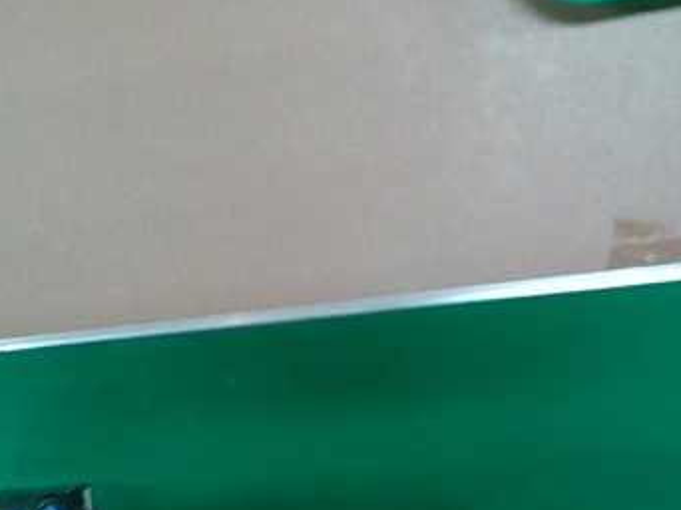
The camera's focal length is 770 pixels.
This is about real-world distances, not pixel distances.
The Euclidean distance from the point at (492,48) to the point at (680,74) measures 71 mm.
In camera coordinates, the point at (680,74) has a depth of 283 mm.
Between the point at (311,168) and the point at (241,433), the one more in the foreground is the point at (241,433).
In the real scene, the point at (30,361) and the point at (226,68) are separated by 134 mm, point to point.
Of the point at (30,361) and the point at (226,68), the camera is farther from the point at (226,68).
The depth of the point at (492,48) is 295 mm.
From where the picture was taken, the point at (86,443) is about 259 mm away.
